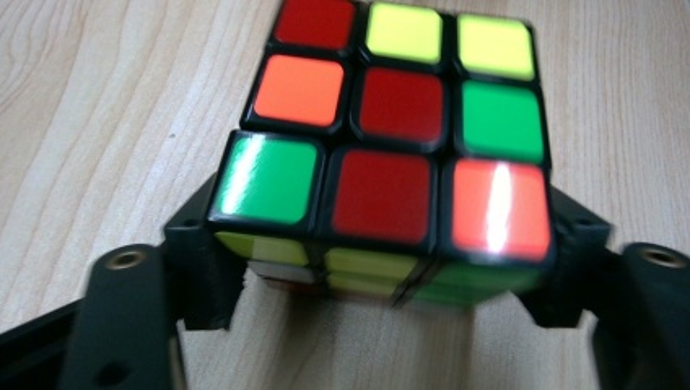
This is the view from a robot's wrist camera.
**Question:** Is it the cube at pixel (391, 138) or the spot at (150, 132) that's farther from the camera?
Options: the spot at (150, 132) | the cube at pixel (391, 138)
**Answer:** the spot at (150, 132)

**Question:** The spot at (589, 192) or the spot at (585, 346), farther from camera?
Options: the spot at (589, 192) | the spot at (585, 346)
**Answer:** the spot at (589, 192)

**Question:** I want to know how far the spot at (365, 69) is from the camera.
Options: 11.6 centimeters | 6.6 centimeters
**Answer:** 6.6 centimeters

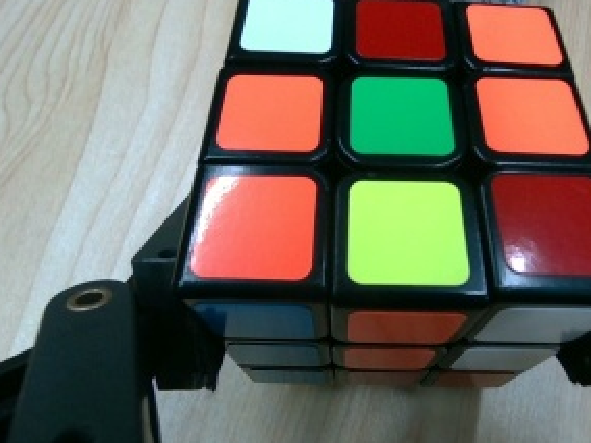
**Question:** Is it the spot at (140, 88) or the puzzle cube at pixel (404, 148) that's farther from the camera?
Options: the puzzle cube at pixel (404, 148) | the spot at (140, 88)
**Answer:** the spot at (140, 88)

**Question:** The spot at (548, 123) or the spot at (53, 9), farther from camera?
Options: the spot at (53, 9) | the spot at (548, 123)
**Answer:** the spot at (53, 9)

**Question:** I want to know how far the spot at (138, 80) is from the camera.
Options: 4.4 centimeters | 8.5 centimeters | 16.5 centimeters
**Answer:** 16.5 centimeters

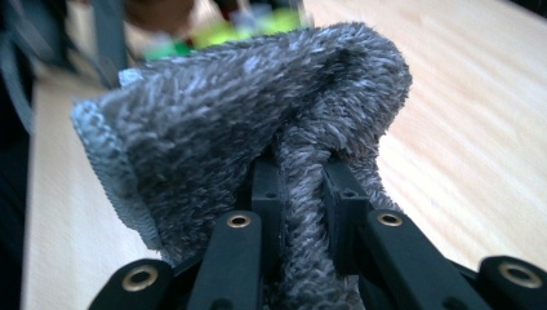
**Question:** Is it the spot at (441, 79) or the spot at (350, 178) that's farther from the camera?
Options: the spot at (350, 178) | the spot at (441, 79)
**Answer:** the spot at (441, 79)

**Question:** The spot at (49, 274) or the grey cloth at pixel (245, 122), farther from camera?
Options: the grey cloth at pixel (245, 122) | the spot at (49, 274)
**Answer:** the spot at (49, 274)

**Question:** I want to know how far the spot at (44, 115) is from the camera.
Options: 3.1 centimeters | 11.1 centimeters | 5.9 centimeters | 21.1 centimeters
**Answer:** 21.1 centimeters

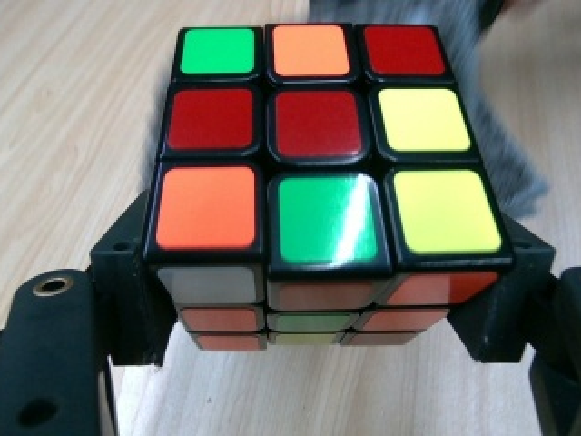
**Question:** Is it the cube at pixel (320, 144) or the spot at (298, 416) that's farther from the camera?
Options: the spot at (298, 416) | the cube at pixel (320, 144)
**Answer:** the spot at (298, 416)

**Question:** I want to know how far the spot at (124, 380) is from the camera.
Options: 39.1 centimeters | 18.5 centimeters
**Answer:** 18.5 centimeters

